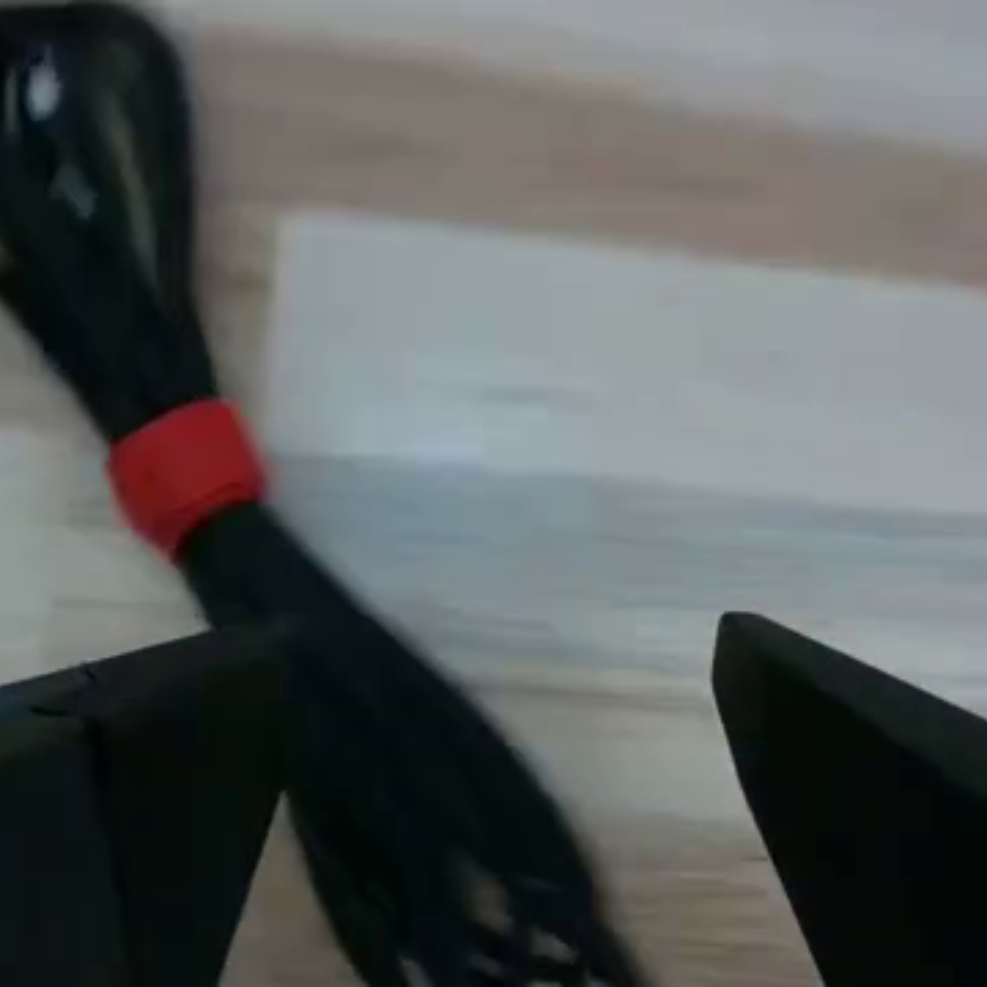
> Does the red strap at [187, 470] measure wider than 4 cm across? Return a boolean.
False
